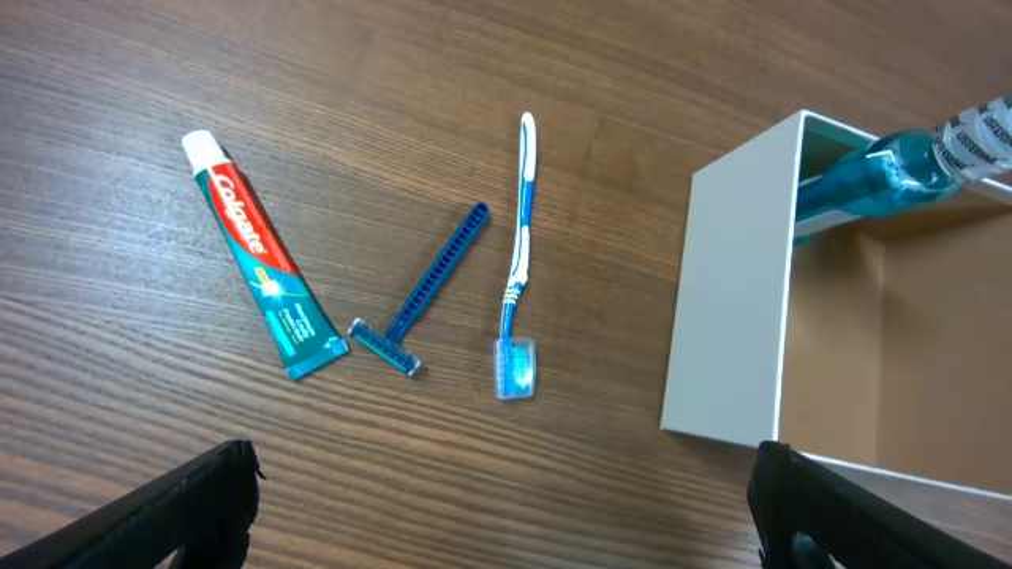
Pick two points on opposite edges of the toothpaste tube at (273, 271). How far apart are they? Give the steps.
Physical size ≈ 14.5 cm
Endpoints: (203, 130), (320, 365)
Size in the image = √((320 - 203)² + (365 - 130)²) = 263 px
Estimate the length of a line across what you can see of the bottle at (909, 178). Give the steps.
Physical size ≈ 3.7 cm
Endpoints: (895, 135), (918, 204)
Size in the image = √((918 - 895)² + (204 - 135)²) = 73 px
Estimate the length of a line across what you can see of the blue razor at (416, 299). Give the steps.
Physical size ≈ 11.1 cm
Endpoints: (379, 354), (484, 204)
Size in the image = √((484 - 379)² + (354 - 204)²) = 183 px
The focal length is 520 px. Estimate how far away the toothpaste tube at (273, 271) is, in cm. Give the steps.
Depth = focal length · physical size / size in the image = 520 · 14.5 / 263 = 28.7 cm
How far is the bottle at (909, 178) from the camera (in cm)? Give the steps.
Depth = focal length · physical size / size in the image = 520 · 3.7 / 73 = 26.4 cm
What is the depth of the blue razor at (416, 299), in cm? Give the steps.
Depth = focal length · physical size / size in the image = 520 · 11.1 / 183 = 31.5 cm
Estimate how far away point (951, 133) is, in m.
0.232
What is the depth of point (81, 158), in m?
0.277
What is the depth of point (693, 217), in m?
0.360
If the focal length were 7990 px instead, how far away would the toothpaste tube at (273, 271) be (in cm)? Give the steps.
Depth = focal length · physical size / size in the image = 7990 · 14.5 / 263 = 440.5 cm
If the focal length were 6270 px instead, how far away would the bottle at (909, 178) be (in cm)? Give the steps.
Depth = focal length · physical size / size in the image = 6270 · 3.7 / 73 = 317.8 cm
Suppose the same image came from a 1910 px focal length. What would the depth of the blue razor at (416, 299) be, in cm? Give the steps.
Depth = focal length · physical size / size in the image = 1910 · 11.1 / 183 = 115.9 cm
